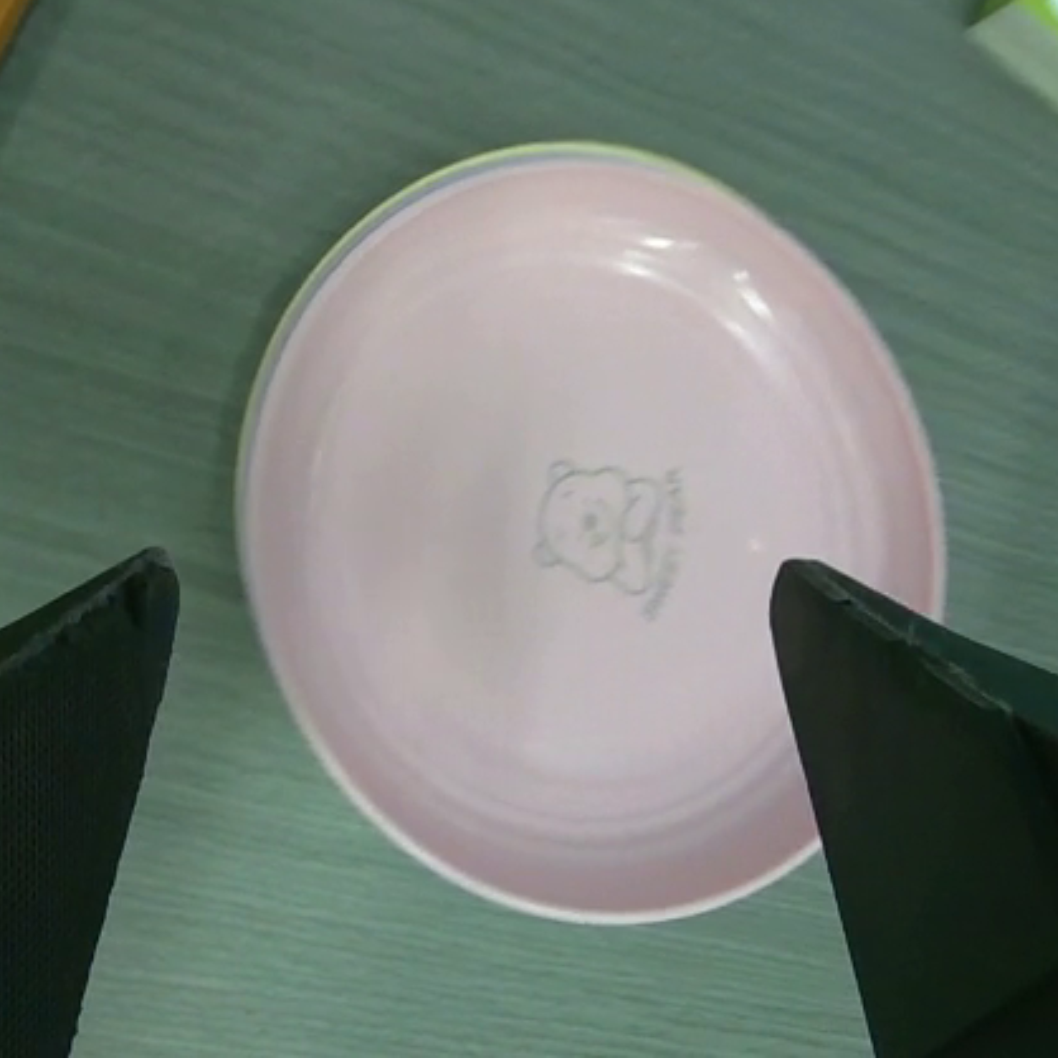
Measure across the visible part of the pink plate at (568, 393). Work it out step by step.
True size: about 19.7 cm
Edges: (411, 849), (747, 205)
Size in the image = sqrt((747 - 411)^2 + (849 - 205)^2) = 726 px
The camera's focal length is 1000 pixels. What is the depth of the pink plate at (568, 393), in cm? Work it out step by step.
Depth = focal length * true size / size in the image = 1000 * 19.7 / 726 = 27.1 cm
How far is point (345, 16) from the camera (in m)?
0.299
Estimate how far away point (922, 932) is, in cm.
10.1
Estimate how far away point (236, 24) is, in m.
0.290
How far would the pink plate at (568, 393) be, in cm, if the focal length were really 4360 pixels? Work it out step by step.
Depth = focal length * true size / size in the image = 4360 * 19.7 / 726 = 118.3 cm
